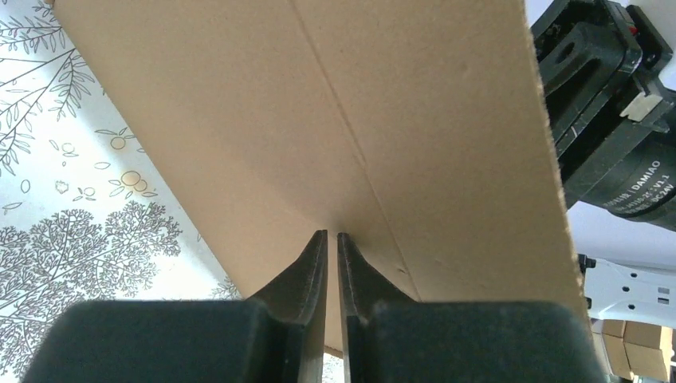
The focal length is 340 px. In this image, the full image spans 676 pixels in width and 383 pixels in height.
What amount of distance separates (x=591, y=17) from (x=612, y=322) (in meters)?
0.744

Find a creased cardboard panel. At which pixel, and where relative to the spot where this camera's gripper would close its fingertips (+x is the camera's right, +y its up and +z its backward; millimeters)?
(359, 104), offset (8, 45, 49)

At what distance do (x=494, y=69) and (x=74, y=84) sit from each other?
24.3 centimetres

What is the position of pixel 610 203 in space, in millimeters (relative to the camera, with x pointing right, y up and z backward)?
(126, -4, -158)

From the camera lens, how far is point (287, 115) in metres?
0.123

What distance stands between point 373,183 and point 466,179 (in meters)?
0.033

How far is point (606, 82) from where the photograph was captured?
11.4 centimetres

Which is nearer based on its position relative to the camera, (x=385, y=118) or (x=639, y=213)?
(x=385, y=118)

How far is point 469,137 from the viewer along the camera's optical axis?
86mm

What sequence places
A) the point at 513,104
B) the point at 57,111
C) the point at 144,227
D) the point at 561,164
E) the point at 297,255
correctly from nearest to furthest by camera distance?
the point at 513,104 → the point at 561,164 → the point at 297,255 → the point at 57,111 → the point at 144,227

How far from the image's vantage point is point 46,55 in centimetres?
20.1

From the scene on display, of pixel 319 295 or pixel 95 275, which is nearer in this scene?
pixel 319 295

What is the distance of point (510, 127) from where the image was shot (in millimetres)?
78

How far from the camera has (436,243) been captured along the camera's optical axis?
0.114 m

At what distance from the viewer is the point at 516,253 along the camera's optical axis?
0.097 meters

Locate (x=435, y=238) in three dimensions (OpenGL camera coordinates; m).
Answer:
(0.032, -0.014, -0.113)

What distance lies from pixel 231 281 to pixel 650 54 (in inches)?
10.91

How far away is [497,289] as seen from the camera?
11.0 cm
